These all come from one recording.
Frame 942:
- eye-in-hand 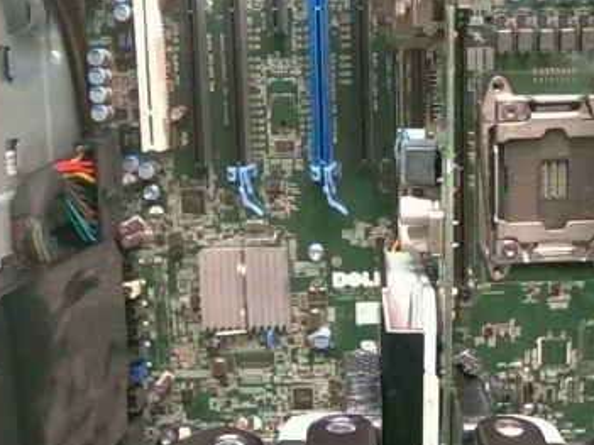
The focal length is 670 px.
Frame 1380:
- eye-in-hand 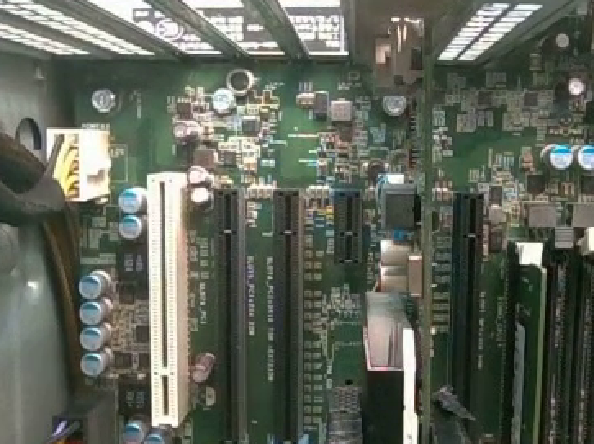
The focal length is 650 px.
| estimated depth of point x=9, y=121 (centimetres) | 20.4 |
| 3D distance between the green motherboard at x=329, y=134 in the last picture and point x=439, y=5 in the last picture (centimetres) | 9.6 |
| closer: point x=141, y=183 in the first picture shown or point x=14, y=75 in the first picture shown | point x=14, y=75 in the first picture shown |
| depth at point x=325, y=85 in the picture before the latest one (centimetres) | 32.2 |
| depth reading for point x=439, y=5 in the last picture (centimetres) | 12.8 |
